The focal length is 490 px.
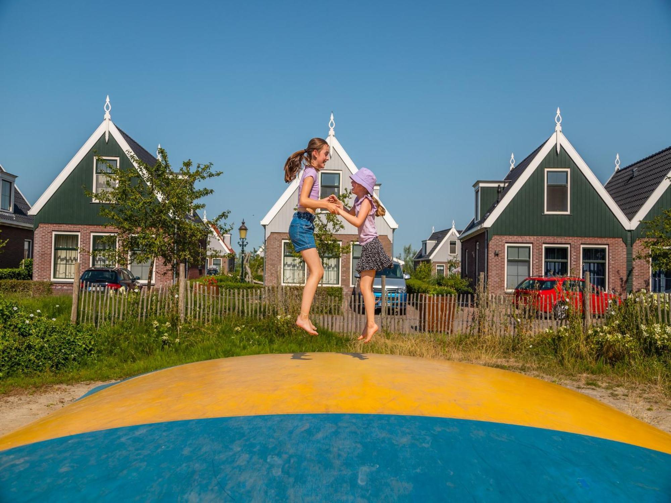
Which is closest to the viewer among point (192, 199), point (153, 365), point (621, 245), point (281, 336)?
point (153, 365)

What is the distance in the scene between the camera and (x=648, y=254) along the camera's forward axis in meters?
19.6

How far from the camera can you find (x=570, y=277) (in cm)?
1387

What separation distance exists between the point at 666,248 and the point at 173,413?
21.0 m

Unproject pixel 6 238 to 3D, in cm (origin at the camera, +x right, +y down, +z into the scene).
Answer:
(-1903, -77, 2859)

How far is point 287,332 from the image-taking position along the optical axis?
11.7 metres

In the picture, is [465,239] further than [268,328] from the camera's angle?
Yes

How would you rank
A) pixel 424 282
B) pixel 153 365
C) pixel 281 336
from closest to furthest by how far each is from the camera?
pixel 153 365
pixel 281 336
pixel 424 282

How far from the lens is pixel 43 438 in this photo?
1.81m

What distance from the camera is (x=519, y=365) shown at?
1046 cm

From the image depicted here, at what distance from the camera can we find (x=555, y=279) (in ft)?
58.0

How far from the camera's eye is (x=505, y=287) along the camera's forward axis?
24438 mm

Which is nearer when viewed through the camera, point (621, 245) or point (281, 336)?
point (281, 336)

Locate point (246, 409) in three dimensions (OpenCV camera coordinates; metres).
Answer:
(-0.35, 0.62, 1.94)

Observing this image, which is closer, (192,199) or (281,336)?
(281,336)

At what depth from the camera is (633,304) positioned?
1095cm

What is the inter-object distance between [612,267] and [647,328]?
51.1 feet

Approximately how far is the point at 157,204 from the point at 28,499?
17.2m

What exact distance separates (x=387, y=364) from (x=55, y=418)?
5.61 feet

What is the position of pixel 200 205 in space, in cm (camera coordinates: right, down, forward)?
(-482, -166, 1762)

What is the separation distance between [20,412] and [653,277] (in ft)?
84.3

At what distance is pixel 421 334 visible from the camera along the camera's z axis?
12914 millimetres

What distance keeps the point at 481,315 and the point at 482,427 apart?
11090mm
